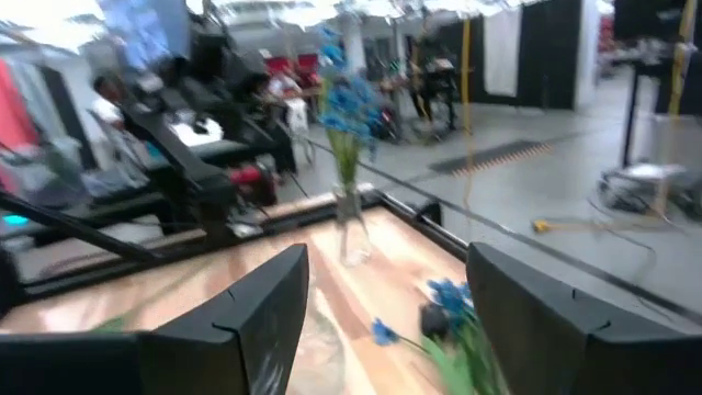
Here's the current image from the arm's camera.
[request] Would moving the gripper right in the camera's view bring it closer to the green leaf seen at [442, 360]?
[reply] yes
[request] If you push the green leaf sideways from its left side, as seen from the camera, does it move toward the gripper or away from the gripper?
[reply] away from the gripper
